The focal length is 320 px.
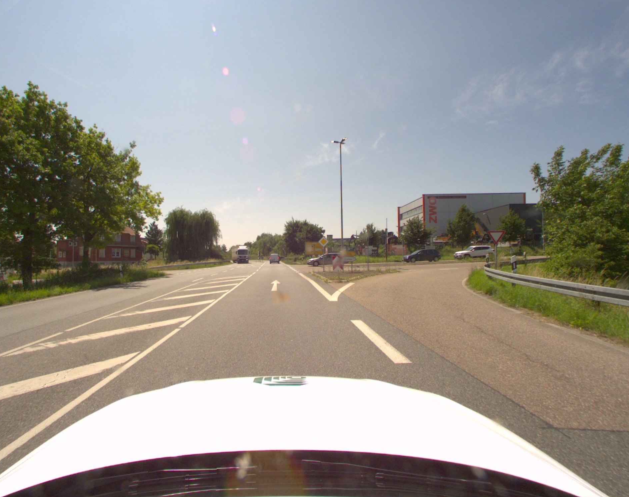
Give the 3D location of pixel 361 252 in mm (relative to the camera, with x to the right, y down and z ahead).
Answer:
(7062, 612, 53089)

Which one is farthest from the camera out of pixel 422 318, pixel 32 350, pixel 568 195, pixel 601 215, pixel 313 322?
pixel 568 195

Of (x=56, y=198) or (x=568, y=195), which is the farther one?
(x=568, y=195)

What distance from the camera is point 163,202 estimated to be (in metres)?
27.9

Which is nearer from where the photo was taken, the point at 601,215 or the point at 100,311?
the point at 100,311

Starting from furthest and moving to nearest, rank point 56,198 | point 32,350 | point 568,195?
point 568,195
point 56,198
point 32,350

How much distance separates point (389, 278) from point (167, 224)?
67.9m

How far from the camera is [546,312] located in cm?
815

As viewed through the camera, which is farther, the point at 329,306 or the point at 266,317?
the point at 329,306

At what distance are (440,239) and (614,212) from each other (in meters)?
51.0

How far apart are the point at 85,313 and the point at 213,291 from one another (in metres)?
5.47

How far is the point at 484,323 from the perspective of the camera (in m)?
7.50

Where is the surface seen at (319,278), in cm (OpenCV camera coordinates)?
(15, 176, 1935)

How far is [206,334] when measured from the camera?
245 inches

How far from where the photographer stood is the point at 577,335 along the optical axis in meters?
6.45

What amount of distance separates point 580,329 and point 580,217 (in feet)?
62.5

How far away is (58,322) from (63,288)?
9.94m

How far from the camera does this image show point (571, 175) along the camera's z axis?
73.6ft

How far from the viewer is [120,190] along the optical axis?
2388 centimetres

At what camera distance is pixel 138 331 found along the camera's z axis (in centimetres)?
644

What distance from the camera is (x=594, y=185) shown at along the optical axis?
19821 millimetres

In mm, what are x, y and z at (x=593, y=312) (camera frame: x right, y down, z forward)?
(5310, 1226, 6976)

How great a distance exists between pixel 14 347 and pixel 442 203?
81.0 metres
